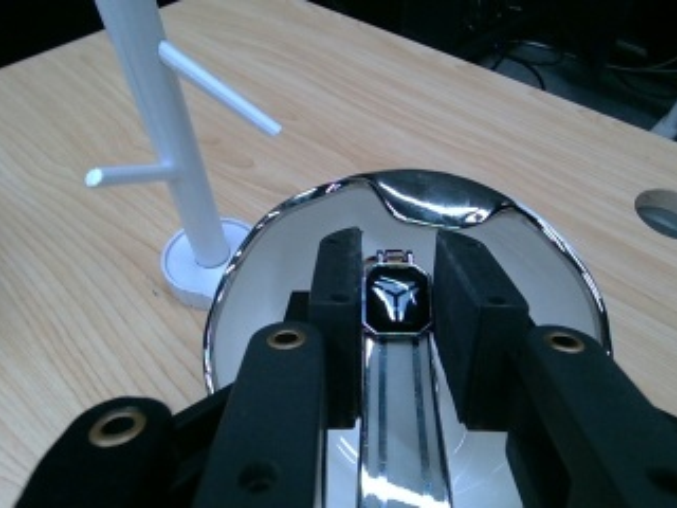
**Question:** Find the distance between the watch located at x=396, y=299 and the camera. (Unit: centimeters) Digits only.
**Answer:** 10.4

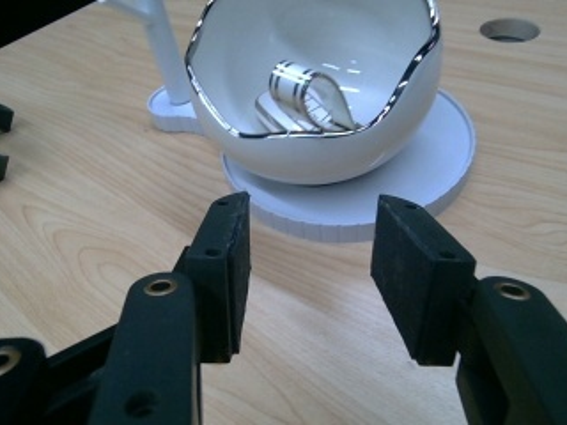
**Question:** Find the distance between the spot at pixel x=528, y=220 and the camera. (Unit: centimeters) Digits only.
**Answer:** 21.4

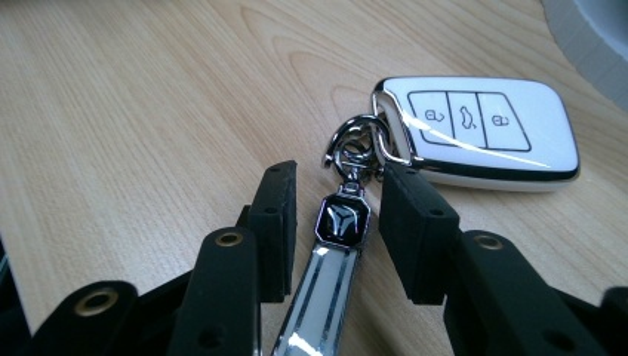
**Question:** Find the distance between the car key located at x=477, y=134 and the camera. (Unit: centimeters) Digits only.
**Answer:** 10.4

